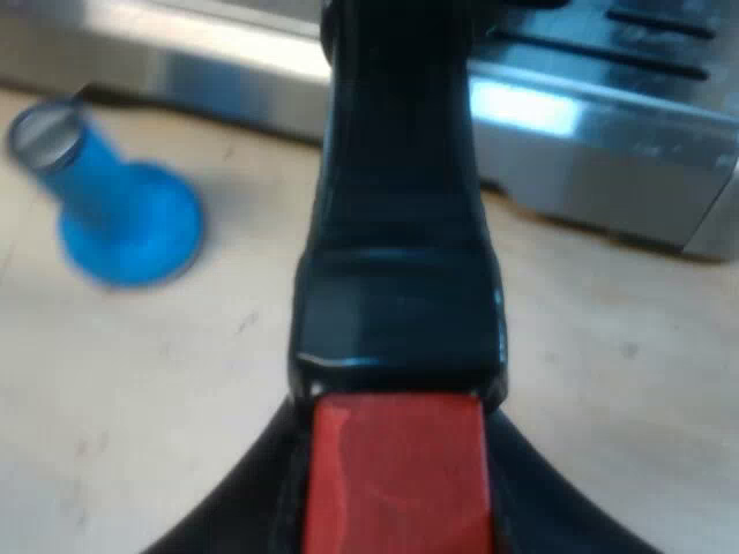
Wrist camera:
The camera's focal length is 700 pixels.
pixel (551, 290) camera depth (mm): 256
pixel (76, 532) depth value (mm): 233
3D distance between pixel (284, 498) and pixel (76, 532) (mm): 189
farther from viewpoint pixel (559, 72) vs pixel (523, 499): pixel (559, 72)
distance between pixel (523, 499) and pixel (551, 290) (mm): 187
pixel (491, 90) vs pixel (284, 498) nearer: pixel (284, 498)
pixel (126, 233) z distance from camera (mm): 236
